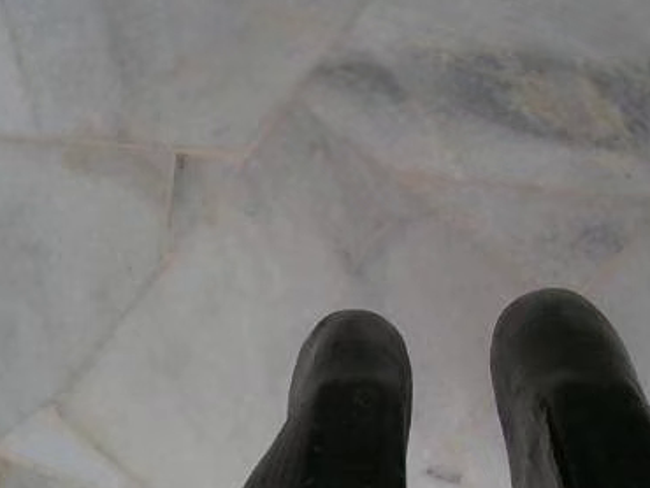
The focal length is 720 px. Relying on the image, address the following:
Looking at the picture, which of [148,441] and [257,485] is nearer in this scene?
[257,485]

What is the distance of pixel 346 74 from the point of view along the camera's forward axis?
0.650 metres

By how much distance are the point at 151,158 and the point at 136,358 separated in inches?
7.30

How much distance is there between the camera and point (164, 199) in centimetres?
68.2

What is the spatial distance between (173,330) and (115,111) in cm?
21.0

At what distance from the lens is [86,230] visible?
697 millimetres

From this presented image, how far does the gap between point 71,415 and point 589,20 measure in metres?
0.589

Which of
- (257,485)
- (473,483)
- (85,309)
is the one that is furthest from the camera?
(85,309)

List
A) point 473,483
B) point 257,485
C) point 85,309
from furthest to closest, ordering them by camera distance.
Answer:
point 85,309 → point 473,483 → point 257,485

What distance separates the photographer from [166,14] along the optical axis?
0.694 m

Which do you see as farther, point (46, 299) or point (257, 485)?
point (46, 299)

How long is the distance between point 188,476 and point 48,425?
14.7cm

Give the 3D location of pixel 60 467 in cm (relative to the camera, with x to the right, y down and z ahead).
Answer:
(-25.1, 21.4, 69.5)

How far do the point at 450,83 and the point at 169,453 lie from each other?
0.422m

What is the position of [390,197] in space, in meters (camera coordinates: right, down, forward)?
(0.058, -0.040, 0.632)

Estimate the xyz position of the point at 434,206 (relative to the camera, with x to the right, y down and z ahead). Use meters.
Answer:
(0.096, -0.032, 0.622)

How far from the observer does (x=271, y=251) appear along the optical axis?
0.656m

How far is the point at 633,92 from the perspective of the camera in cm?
58.9

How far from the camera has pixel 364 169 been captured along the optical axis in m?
0.639

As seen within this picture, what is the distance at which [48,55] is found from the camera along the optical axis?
2.349ft

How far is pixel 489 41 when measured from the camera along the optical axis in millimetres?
621

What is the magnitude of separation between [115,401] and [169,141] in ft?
0.810

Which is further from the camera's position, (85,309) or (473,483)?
(85,309)
